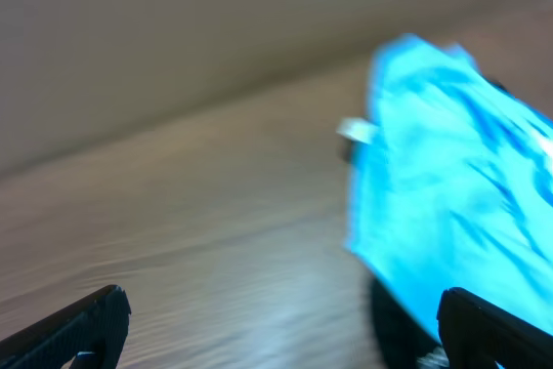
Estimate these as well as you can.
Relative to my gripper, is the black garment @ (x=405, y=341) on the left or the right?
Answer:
right
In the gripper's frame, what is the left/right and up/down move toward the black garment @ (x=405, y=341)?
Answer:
9.4 cm right and 14.8 cm down
